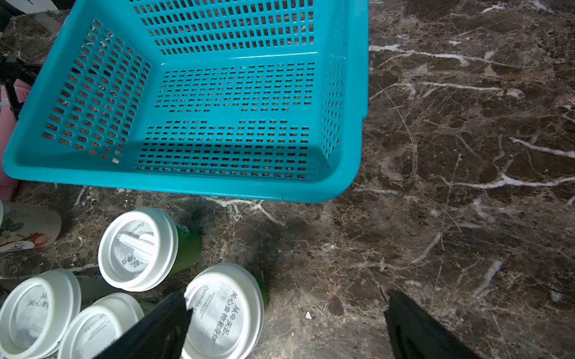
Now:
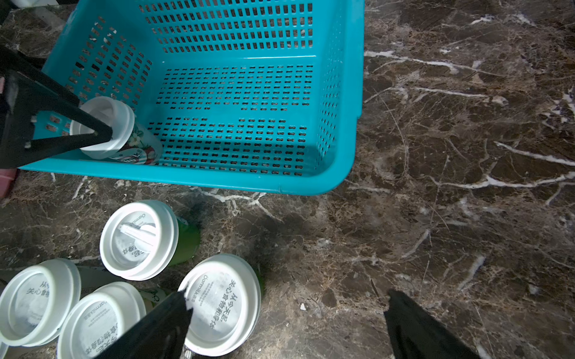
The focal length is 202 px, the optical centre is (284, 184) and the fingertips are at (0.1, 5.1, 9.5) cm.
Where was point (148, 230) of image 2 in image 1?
[147, 240]
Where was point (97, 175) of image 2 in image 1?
[95, 184]
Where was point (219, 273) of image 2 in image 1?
[220, 284]
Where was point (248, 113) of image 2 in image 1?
[248, 114]
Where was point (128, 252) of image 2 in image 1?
[127, 262]
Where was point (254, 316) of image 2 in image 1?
[257, 329]
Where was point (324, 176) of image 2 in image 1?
[328, 181]
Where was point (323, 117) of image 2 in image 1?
[326, 116]
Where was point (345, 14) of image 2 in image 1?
[347, 7]
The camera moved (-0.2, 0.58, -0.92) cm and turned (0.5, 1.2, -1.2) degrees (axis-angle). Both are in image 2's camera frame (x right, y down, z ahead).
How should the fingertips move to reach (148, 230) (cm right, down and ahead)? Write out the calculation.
In image 1: (147, 240)
Lens distortion: small, but non-square pixels can throw off triangulation
Depth ≈ 19.9 cm
Right of the camera ≈ -13.4 cm
Down from the camera ≈ 4.3 cm
Offset = (right, down, depth) − fingertips = (-13.4, 4.3, 19.9) − (0.1, 5.1, 9.5) = (-13.5, -0.8, 10.4) cm
Is that point where the fingertips would close? no
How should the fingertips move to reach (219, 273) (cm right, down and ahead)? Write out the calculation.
In image 1: (220, 284)
Lens distortion: small
With the camera's turn undone = (220, 284) rotated by (-0.5, -1.2, 1.2) degrees = (213, 285)
Disparity in y = 285 − 273 = 12 px
Pixels from centre = 285 − 184 = 101 px
Depth = (focal length × move down − pixels from centre × move ahead) ÷ disparity = (202 × 0.58 − 101 × (-0.92)) ÷ 12 = (117.16 − (-92.92)) ÷ 12 = 210.08 ÷ 12 = 17.5 cm
Right of the camera ≈ -5.7 cm
Down from the camera ≈ 7.2 cm
Offset = (right, down, depth) − fingertips = (-5.7, 7.2, 17.5) − (0.1, 5.1, 9.5) = (-5.8, 2.1, 8.0) cm
Is that point where the fingertips would close? no
